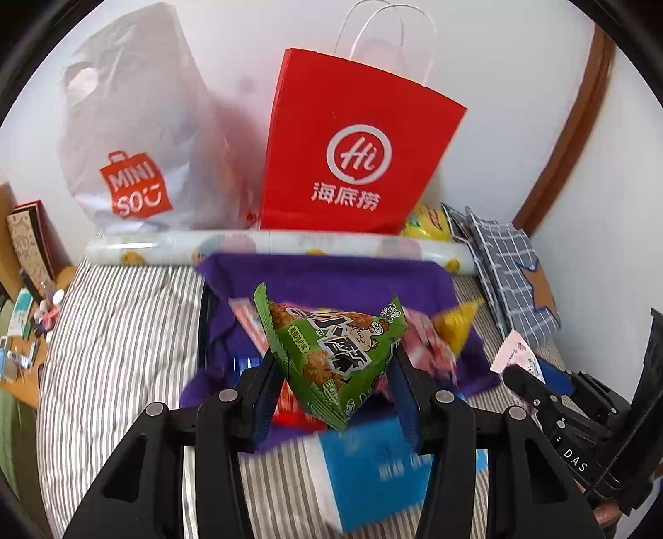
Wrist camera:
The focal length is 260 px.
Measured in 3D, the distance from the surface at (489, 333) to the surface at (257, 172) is 48 centimetres.
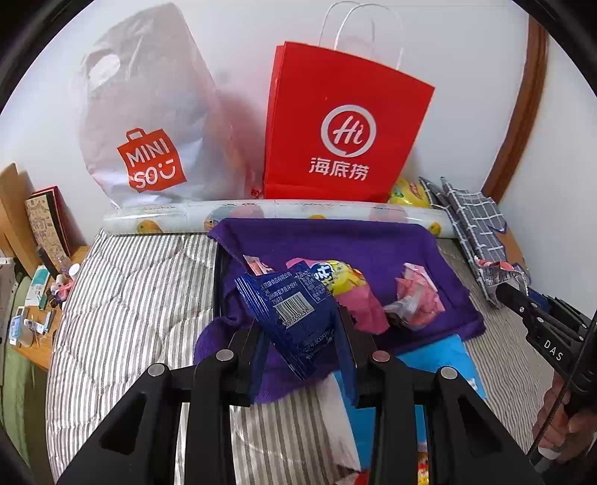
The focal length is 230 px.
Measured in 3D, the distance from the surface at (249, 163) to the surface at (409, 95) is 30 centimetres.
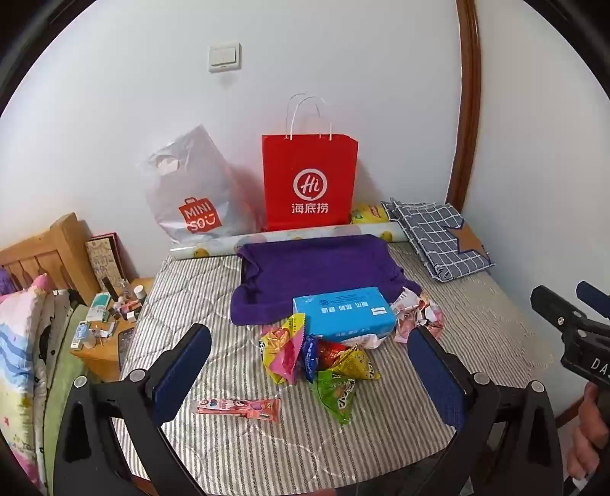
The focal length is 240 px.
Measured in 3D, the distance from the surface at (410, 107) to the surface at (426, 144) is 14 centimetres.
